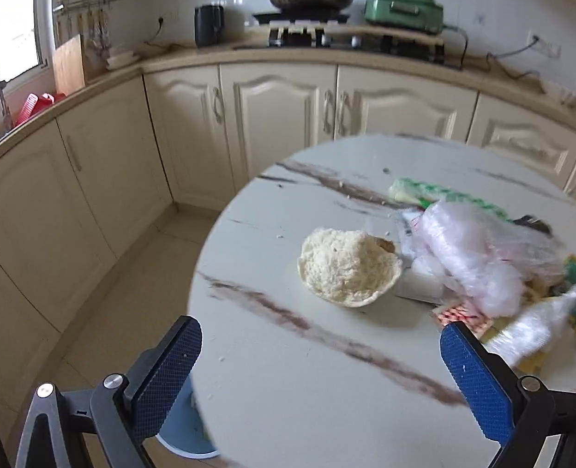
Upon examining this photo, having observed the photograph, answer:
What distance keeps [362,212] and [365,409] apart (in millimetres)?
234

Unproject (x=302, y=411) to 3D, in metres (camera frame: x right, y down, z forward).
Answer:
(0.008, 0.133, 0.195)

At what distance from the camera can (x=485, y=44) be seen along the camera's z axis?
2.934ft

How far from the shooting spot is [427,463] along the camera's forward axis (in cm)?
15.0

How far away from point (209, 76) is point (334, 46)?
45.9 cm

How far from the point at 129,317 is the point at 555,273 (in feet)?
4.42

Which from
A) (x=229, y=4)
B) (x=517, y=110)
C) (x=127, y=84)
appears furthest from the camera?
(x=229, y=4)

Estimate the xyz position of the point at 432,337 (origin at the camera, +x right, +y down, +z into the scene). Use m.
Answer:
(0.125, 0.092, 0.228)

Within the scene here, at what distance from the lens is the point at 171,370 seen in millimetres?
87

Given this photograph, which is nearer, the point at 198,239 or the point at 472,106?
the point at 472,106

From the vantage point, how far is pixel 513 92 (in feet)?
1.93

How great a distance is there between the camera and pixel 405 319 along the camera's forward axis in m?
0.24

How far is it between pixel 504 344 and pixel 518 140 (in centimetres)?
80.9

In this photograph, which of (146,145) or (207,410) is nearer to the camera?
(207,410)

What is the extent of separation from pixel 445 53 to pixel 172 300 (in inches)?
63.77

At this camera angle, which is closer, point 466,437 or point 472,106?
point 466,437

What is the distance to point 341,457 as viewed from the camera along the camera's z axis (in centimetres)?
16.5

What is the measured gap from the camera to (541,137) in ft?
2.03

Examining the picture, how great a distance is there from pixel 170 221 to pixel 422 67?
140.7 cm

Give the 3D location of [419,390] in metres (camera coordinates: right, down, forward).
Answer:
(0.102, 0.125, 0.196)

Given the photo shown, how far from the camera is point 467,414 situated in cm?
17.2

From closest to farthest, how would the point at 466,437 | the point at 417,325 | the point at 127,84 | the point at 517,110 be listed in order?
1. the point at 466,437
2. the point at 417,325
3. the point at 517,110
4. the point at 127,84

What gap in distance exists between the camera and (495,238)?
0.22m
